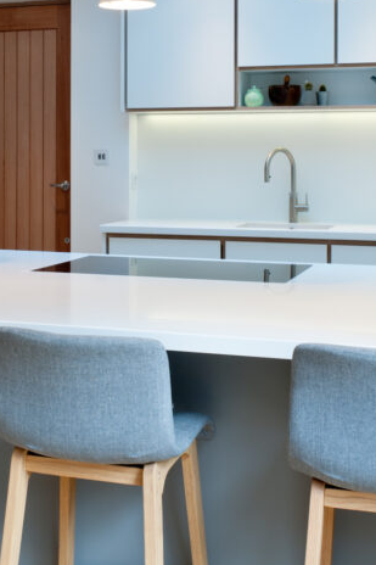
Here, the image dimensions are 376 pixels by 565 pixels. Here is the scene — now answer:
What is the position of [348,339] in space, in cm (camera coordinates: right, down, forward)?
(32, 11, 194)

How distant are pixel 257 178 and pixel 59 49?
1456 mm

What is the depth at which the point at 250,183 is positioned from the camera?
18.0ft

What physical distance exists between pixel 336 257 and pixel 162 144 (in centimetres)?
140

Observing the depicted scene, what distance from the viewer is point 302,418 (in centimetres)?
181

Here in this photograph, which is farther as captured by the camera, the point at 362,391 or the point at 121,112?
the point at 121,112

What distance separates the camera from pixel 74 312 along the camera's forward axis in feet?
7.25

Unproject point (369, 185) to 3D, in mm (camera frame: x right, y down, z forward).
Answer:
(1010, -545, 5268)

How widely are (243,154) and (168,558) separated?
341 centimetres

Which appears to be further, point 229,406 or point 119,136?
point 119,136

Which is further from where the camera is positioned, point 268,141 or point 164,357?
point 268,141

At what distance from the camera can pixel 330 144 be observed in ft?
17.4

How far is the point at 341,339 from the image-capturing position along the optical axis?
1943 millimetres

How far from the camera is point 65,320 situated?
2.10 metres

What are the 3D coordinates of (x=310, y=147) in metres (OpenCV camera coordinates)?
(0.70, -0.77, 5.34)

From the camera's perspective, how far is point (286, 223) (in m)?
5.39

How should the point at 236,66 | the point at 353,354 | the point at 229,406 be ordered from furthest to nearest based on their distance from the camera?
the point at 236,66, the point at 229,406, the point at 353,354

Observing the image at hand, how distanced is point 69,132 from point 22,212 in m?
0.60

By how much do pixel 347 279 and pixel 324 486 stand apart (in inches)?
41.3

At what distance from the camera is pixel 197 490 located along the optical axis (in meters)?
2.20

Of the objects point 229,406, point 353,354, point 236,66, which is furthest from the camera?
point 236,66

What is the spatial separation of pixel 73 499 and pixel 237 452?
423mm

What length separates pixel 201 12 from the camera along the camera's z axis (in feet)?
16.5
